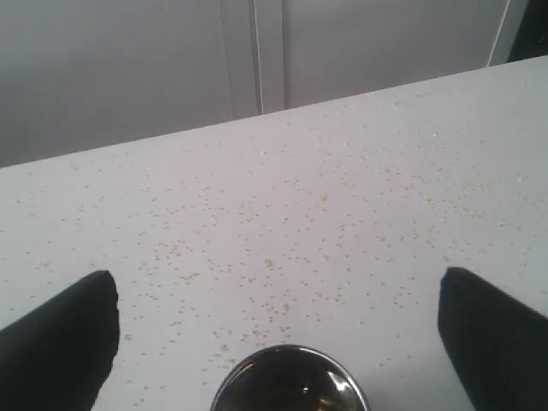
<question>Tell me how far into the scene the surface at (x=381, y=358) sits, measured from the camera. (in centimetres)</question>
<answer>26.4 centimetres</answer>
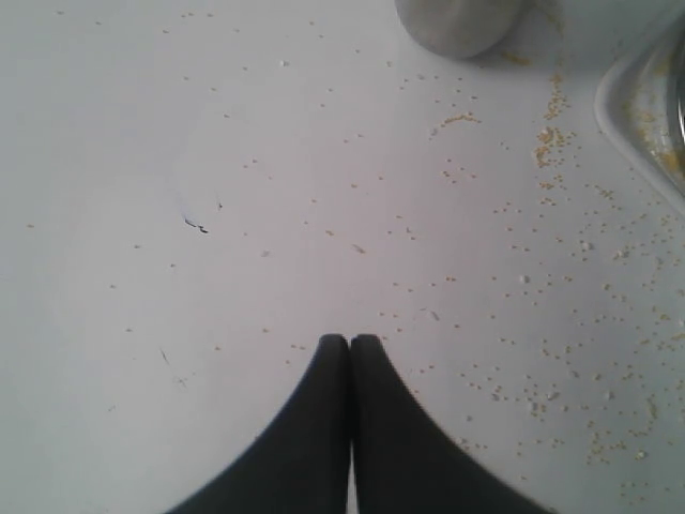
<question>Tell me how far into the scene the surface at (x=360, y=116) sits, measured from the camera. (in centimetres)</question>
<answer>30.2 centimetres</answer>
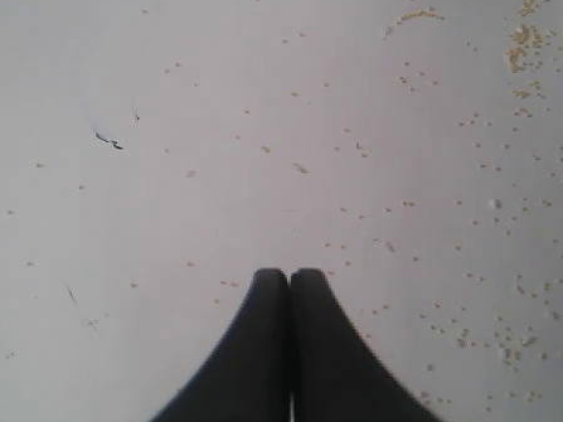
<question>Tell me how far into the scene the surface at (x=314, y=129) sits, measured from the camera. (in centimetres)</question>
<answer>29.1 centimetres</answer>
